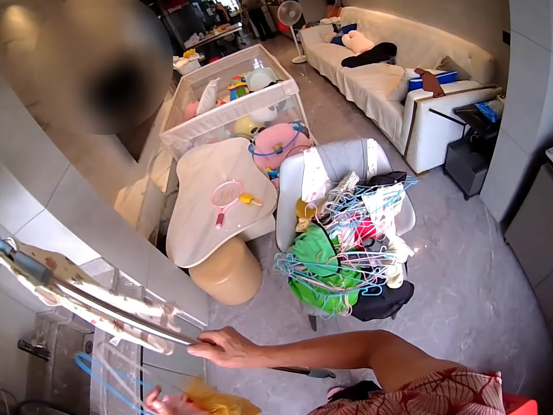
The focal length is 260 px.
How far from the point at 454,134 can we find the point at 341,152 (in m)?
1.129

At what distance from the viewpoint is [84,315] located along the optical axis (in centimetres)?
33.7

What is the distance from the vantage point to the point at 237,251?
1.388 meters

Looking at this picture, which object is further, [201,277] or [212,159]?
[212,159]

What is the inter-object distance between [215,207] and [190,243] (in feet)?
0.878

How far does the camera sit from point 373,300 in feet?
2.896

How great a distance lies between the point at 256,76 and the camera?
2.318m

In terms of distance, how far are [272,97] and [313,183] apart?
1181mm

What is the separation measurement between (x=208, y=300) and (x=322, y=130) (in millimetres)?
1743

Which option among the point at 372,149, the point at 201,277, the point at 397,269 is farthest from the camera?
the point at 201,277

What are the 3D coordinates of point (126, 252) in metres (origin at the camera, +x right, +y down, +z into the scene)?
(-0.712, 0.207, 1.075)

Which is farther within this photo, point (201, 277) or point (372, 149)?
point (201, 277)

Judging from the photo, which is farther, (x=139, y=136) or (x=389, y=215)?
(x=139, y=136)

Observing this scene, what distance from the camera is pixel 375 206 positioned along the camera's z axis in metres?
0.912

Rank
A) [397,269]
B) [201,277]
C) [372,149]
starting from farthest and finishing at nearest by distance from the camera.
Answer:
[201,277] → [372,149] → [397,269]

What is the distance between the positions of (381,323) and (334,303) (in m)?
0.543

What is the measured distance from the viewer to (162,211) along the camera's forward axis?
5.646 ft

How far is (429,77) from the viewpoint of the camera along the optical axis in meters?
1.254

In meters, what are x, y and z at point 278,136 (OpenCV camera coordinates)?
(0.019, -0.447, 1.599)

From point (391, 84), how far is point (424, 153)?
0.676m

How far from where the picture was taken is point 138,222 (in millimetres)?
1433

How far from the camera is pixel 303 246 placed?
923mm

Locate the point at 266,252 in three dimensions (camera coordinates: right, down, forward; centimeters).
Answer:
(-6.4, 29.3, 169.2)
